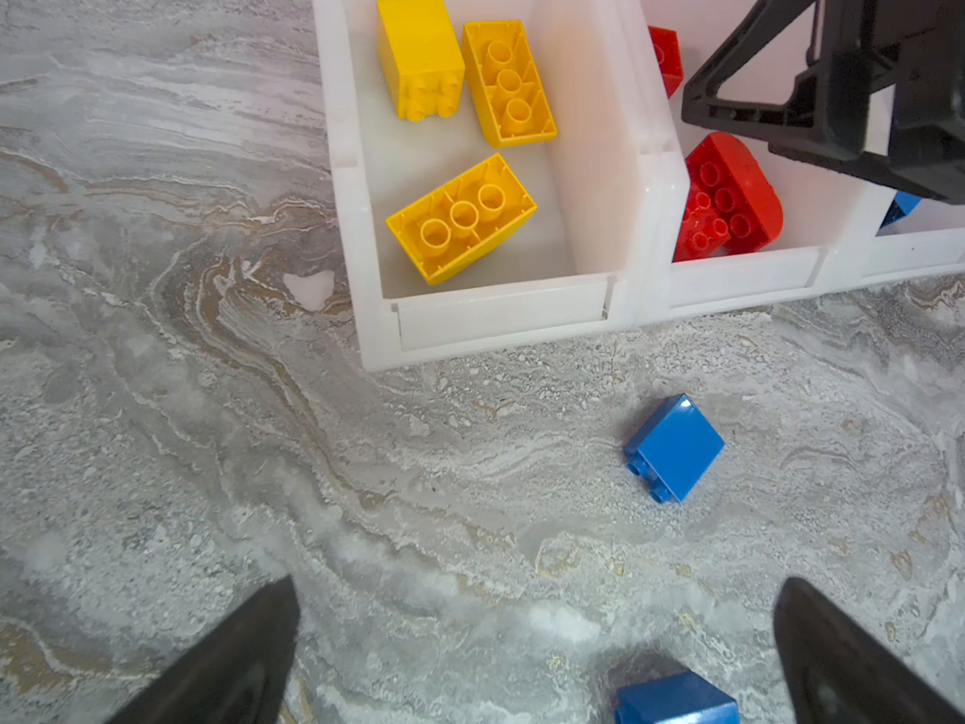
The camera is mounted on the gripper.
[request] Measure the width of the blue lego at x=676, y=446 from the image. In cm, please.
[reply] around 3.6 cm
[request] Can you measure the yellow brick at x=421, y=58 to the blue lego at x=676, y=446 in cm?
[reply] around 20.8 cm
